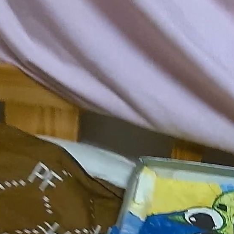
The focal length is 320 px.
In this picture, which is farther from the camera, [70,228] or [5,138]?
[5,138]

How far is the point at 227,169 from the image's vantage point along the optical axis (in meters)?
0.420

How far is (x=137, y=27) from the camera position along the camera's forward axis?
385 mm

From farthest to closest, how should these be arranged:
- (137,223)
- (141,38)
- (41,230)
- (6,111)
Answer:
1. (6,111)
2. (141,38)
3. (137,223)
4. (41,230)

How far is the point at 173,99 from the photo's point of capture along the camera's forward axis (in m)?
0.407

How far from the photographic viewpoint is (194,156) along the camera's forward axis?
17.84 inches

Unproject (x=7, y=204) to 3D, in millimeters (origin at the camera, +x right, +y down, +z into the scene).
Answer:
(-124, 93, 325)

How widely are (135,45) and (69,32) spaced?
0.295ft

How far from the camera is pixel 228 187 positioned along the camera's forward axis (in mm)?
421

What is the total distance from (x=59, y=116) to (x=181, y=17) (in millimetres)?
222

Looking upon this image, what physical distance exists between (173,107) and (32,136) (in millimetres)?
193

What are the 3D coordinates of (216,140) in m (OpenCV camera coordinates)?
(0.136, 0.031, 0.417)

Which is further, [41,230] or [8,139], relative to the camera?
[8,139]

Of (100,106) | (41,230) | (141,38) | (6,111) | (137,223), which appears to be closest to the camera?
(41,230)

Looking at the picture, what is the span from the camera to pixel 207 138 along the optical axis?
0.417m

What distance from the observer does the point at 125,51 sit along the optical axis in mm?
404

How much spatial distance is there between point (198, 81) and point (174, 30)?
0.071 meters

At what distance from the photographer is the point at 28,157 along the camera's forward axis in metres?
0.377

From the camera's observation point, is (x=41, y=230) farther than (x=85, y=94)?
No

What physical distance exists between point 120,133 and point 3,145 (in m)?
0.178

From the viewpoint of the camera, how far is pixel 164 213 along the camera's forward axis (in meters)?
0.388

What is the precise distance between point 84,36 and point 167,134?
18.6 cm

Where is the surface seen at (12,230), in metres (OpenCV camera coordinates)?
(-0.111, 0.113, 0.301)
